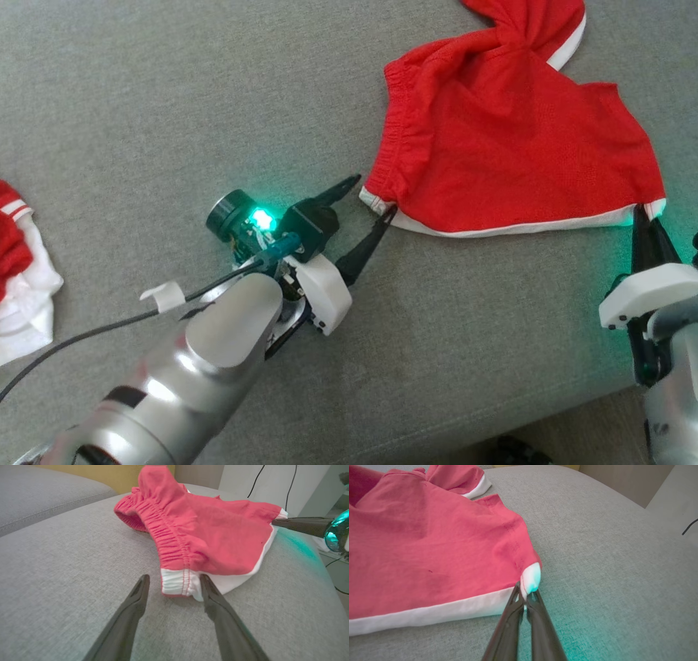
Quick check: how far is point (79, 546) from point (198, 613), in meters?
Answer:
0.146
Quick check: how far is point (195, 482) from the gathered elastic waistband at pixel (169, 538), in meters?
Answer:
0.723
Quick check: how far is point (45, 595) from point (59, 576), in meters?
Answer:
0.019
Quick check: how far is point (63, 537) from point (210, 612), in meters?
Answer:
0.187
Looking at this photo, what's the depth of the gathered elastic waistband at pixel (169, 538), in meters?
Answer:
0.103
